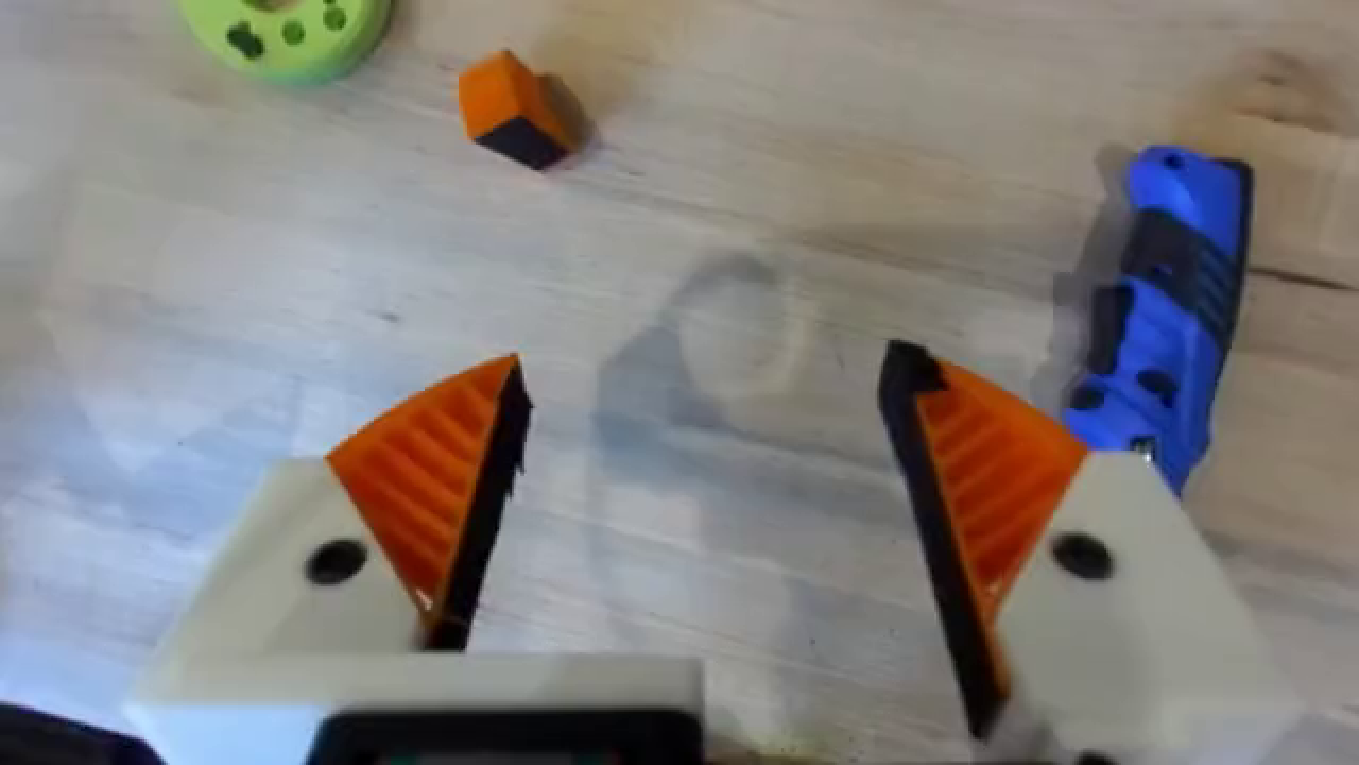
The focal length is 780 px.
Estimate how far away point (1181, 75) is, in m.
0.319
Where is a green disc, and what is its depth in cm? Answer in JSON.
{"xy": [294, 41], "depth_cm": 33.2}
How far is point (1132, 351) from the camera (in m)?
0.300
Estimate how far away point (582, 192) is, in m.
0.342
